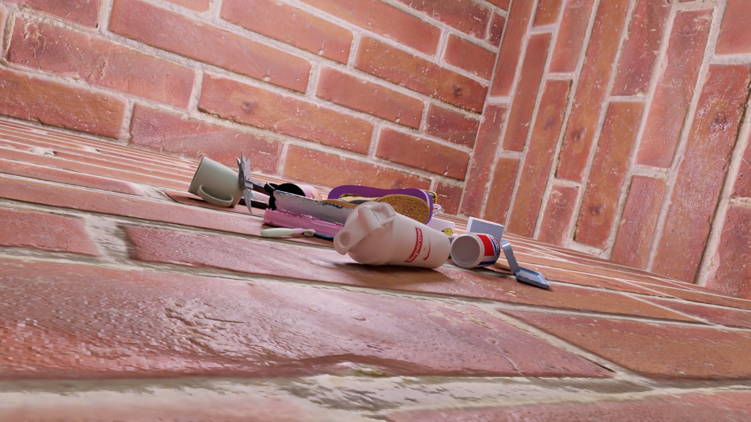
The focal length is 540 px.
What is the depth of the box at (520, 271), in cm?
112.6
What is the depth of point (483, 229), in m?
1.253
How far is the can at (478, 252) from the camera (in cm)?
109.7
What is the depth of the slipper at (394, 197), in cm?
121.0
